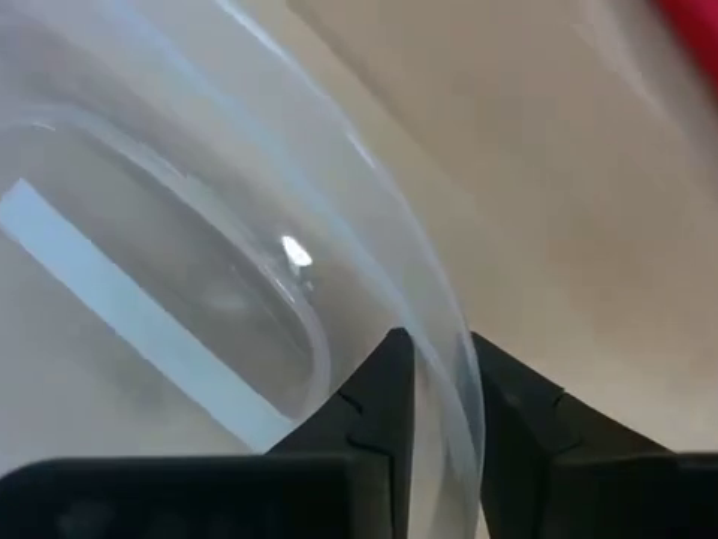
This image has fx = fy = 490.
distance the point at (166,65) to the point at (171,430) (centimetres): 9.2
measured depth of the point at (171,430) (centimetres): 13.3
farther target (the point at (581,123), the point at (521,397)): point at (581,123)
Distance (the point at (521,397), the point at (581,123)) (centimetres): 6.9
direct distance the point at (522,309)–the point at (413,213) (centimetres): 3.5
the point at (237,92) z distance from camera (centimetres): 11.6
